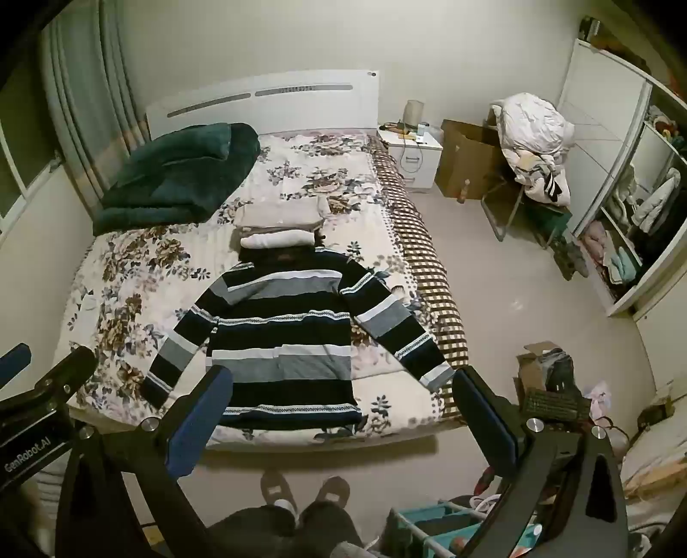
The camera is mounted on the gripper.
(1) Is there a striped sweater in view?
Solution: yes
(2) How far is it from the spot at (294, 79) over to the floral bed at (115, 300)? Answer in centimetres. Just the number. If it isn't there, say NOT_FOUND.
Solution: 166.0
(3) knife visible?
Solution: no
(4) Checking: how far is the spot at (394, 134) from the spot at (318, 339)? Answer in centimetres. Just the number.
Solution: 164.6
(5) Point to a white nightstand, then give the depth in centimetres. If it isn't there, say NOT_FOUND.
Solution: (414, 155), 161.2cm
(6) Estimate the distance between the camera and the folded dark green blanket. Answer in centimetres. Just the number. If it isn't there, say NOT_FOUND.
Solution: 98.0
